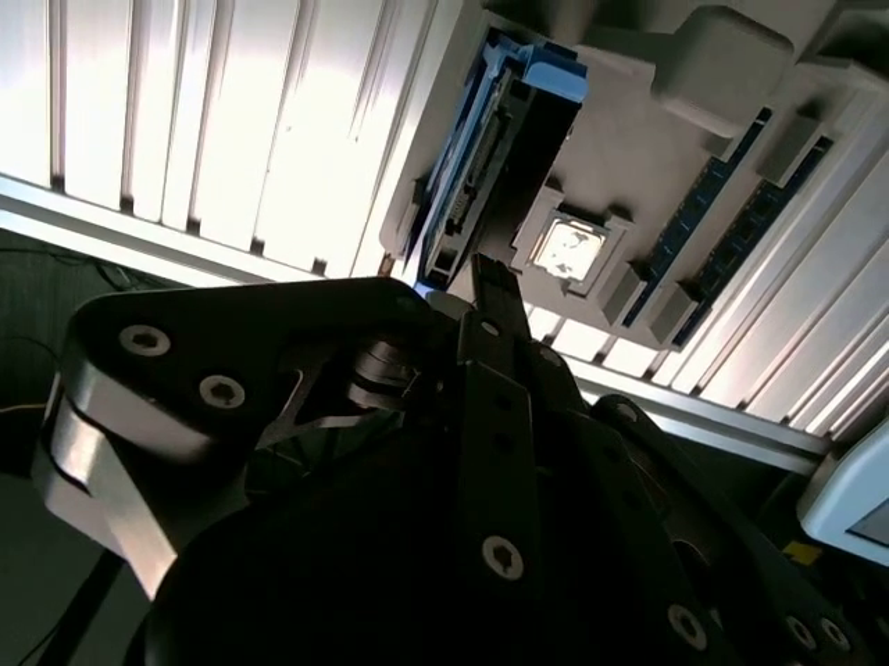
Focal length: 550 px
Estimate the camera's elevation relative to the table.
About 31.9 centimeters

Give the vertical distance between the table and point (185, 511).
About 27.0 centimeters

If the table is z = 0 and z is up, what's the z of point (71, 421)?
About 26.1 centimeters

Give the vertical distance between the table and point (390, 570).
About 27.7 centimeters

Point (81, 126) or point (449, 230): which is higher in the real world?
Point (449, 230)

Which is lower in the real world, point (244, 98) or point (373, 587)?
Point (244, 98)

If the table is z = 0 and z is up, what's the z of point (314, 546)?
About 27.7 centimeters

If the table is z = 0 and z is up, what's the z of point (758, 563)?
About 26.1 centimeters

